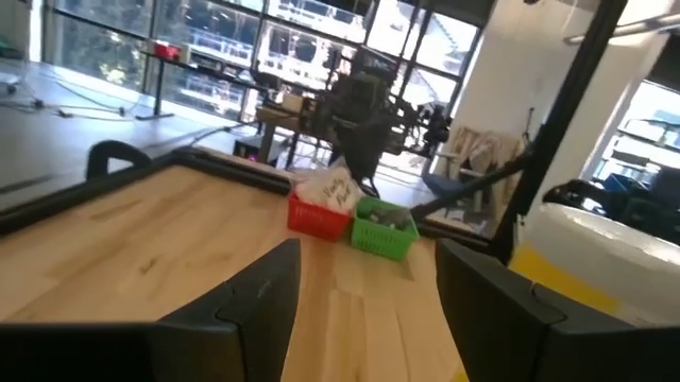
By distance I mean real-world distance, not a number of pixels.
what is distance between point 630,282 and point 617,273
around 0.3 in
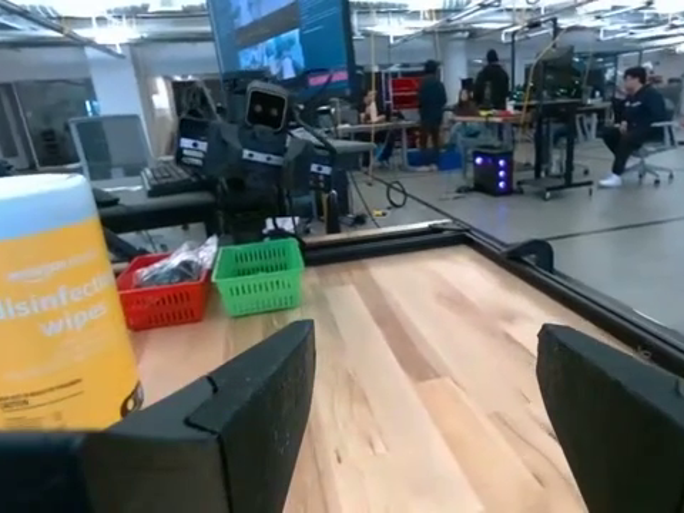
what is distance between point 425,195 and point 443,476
around 186.6 in
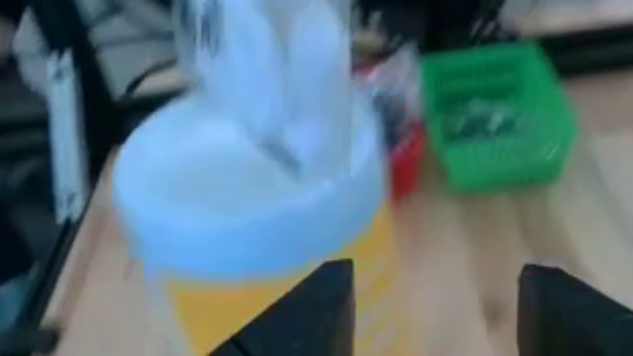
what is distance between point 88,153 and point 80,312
around 8.8 in
